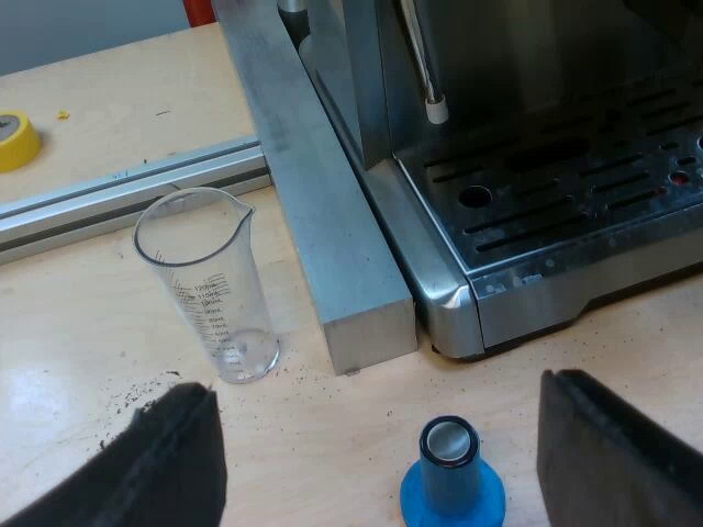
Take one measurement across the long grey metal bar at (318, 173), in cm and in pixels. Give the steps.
True span ≈ 4.9 cm
Endpoints: (276, 188), (348, 164)
Apparent span = √((348 - 276)² + (188 - 164)²) = 76 px
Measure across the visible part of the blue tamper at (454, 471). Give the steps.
True span ≈ 4.1 cm
Endpoints: (408, 471), (493, 471)
Apparent span = 493 - 408 = 85 px
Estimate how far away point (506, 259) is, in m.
0.35
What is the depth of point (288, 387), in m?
0.39
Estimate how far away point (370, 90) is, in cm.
39.1
